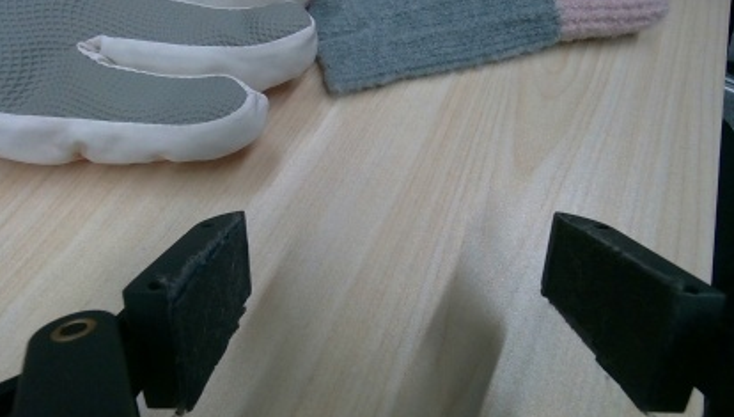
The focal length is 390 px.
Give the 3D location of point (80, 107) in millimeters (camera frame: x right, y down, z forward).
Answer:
(-80, -28, 106)

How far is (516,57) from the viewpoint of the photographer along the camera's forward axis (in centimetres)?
16.2

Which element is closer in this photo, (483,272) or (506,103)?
(483,272)

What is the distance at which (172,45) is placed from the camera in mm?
116

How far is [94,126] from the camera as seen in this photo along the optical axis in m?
0.106

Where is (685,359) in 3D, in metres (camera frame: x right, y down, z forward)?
(0.053, 0.025, 0.064)

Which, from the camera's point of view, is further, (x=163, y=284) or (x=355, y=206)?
(x=355, y=206)

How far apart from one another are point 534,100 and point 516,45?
0.025 metres

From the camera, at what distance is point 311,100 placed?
0.144 m

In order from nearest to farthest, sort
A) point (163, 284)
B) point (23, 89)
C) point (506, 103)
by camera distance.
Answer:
point (163, 284), point (23, 89), point (506, 103)

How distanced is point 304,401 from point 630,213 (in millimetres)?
126

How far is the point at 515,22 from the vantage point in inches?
6.16

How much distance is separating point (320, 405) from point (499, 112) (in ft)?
0.392

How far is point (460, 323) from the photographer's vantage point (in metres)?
0.116

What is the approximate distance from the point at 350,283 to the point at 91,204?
0.085 meters

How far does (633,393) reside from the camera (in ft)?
0.227

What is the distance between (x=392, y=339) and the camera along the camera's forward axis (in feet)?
0.368

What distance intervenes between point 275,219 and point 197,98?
0.043 meters

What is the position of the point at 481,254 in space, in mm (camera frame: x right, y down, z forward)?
(37, 15, 125)

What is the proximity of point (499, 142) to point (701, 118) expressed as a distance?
0.090 m

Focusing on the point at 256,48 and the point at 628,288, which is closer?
the point at 628,288

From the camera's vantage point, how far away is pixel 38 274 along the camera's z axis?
110 mm

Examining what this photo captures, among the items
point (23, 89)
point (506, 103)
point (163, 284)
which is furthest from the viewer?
point (506, 103)
